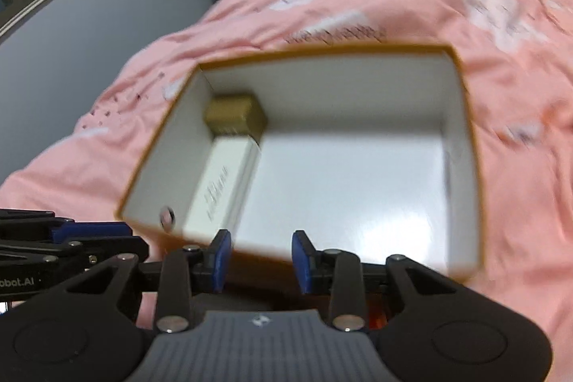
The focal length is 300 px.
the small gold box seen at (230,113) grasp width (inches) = 1.9
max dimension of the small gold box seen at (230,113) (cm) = 7.5
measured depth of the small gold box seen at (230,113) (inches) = 13.3
